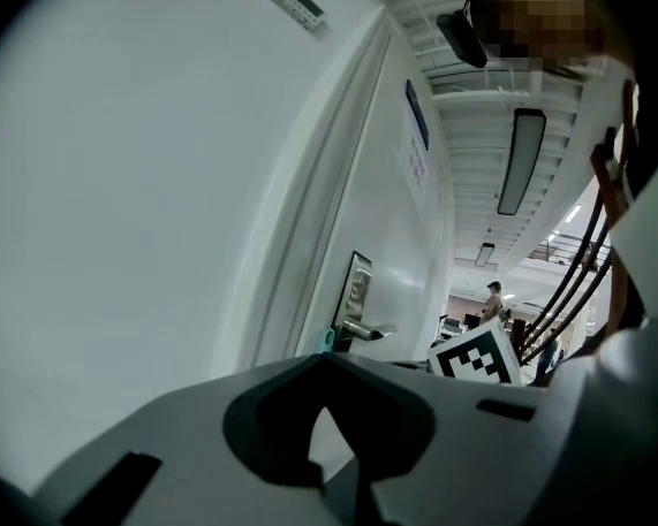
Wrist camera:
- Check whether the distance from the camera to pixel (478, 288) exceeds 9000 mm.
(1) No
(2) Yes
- 1
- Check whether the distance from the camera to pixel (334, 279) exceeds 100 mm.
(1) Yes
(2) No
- 1
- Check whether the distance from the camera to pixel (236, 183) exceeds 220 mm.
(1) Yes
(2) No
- 2
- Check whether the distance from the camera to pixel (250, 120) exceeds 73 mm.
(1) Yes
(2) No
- 1
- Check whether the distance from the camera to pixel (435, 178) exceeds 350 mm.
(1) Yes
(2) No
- 1
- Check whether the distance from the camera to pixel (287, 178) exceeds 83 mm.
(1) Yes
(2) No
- 1
